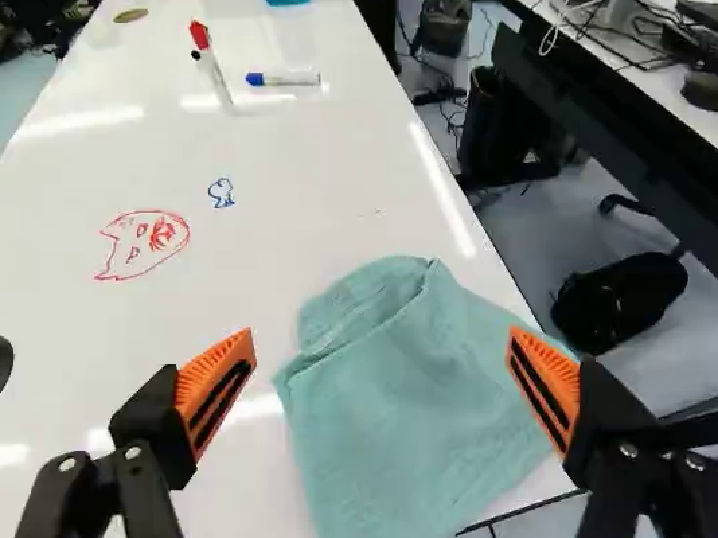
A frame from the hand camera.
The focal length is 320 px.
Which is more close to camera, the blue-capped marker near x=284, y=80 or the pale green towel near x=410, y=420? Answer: pale green towel
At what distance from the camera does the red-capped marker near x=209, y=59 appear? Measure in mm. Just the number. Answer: 434
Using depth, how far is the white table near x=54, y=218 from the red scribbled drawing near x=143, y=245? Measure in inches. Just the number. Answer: 5.2
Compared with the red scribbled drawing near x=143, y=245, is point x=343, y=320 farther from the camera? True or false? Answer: False
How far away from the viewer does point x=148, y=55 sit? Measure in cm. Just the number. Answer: 61.5
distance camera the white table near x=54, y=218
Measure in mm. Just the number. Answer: 386
